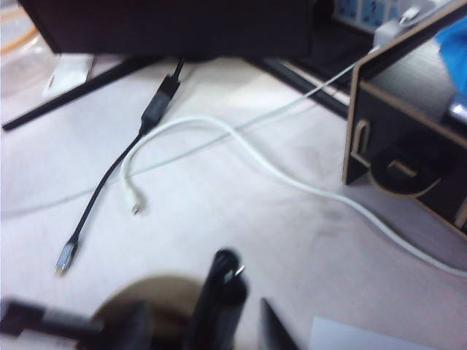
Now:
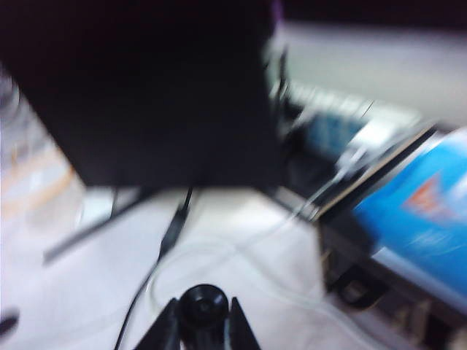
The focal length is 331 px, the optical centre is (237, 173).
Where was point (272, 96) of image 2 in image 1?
out of view
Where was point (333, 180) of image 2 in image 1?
[364, 57]
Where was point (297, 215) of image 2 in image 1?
[313, 95]
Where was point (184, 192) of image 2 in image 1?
[175, 65]
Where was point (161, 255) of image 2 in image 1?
[143, 130]
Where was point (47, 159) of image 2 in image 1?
[12, 20]
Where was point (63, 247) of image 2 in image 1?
[26, 118]
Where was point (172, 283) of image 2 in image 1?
[154, 161]
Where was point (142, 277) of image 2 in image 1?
[118, 154]
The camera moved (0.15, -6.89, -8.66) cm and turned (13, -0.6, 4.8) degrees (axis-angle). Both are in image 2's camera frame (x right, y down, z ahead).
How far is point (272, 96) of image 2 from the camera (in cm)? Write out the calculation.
Match in image 1: out of view, so can't triangulate
Depth ≈ 36.6 cm
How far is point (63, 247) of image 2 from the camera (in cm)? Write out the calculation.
Match in image 1: (26, 118)
Lens distortion: small
Without the rotation = (26, 118) rotated by (-13, 0.6, -4.8) degrees = (31, 211)
Shift in y = 211 − 247 = -36 px
Pixels from centre = 211 − 173 = 38 px
Depth = (focal length × move down − pixels from centre × move ahead) / shift = (331 × (-6.89) − 38 × (-8.66)) / (-36) = (-2280.59 − (-329.08)) / (-36) = -1951.51 / (-36) = 54.2 cm
